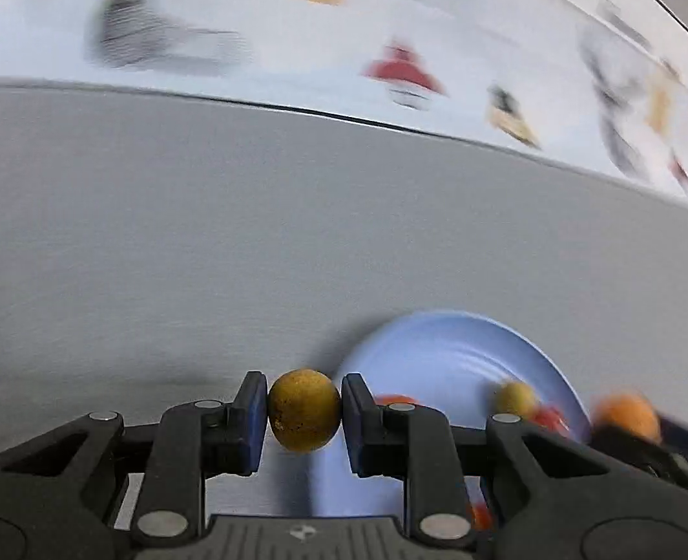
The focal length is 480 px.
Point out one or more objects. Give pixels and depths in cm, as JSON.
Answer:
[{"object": "blue plate", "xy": [451, 347], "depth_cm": 27.9}, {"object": "wrapped orange", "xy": [628, 415], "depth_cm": 18.7}, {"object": "small yellow fruit", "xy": [513, 396], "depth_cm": 27.2}, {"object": "small yellow-brown fruit", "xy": [303, 410], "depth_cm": 13.7}]

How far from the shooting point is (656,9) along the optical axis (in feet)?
1.728

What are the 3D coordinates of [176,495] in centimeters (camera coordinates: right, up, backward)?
(-2.6, -3.4, -6.7)

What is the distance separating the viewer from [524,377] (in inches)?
11.48

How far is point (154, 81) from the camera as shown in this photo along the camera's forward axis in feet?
1.003

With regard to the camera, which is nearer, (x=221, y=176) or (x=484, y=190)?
(x=221, y=176)

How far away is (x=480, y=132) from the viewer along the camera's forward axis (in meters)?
0.446

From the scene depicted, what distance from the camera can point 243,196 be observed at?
288 millimetres

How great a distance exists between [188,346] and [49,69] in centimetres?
22.8

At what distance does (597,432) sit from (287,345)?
162 millimetres

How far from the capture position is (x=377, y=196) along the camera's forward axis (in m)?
0.338

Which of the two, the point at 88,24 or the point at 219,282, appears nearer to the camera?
the point at 219,282

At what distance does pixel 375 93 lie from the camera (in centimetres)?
39.9

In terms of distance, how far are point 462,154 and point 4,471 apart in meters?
0.413

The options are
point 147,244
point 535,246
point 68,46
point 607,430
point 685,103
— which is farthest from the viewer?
point 685,103

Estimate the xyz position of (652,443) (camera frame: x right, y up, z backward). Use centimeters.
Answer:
(13.3, -7.0, -16.7)

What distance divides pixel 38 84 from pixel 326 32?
0.812 ft

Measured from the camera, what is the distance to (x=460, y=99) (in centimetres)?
45.5
